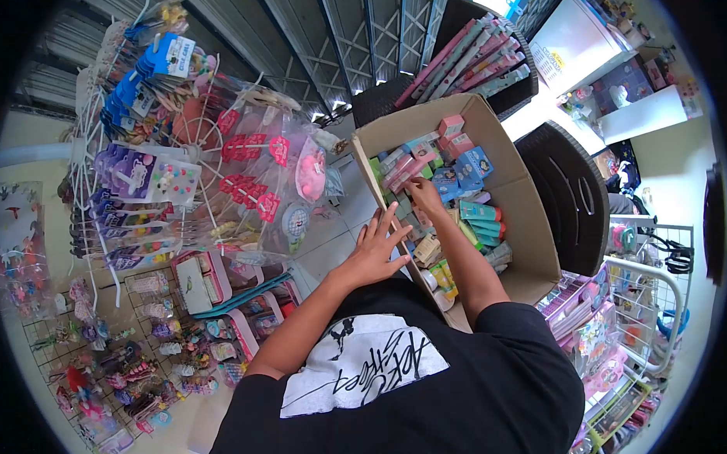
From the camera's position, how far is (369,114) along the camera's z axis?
2.900 feet

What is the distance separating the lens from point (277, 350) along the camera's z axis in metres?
0.34

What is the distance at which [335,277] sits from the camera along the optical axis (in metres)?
0.41

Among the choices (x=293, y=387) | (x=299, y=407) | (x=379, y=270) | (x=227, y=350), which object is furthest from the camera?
(x=227, y=350)

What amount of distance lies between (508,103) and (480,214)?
1.151 feet

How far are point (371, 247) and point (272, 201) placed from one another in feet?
0.66

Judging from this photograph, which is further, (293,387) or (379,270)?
(379,270)

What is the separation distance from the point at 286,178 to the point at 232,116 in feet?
0.53

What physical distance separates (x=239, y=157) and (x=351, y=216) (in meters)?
1.04

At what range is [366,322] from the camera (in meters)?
0.37

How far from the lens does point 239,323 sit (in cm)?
77.6

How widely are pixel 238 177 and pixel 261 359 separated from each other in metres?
0.31

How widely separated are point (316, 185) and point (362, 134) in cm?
17.7

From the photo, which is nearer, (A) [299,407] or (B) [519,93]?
(A) [299,407]

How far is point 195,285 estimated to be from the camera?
2.360 feet

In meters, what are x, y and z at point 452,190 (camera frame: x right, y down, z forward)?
(0.272, -0.110, 0.688)

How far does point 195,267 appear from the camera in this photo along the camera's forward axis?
72.7cm

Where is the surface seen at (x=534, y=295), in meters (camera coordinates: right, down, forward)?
(0.442, 0.178, 0.485)

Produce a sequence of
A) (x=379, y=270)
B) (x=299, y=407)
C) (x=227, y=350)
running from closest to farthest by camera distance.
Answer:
(x=299, y=407) < (x=379, y=270) < (x=227, y=350)

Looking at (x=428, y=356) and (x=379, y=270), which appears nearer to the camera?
(x=428, y=356)

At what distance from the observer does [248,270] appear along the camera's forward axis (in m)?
1.05

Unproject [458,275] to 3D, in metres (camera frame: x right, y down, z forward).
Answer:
(0.189, 0.097, 0.443)

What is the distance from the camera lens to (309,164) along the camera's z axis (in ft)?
1.42
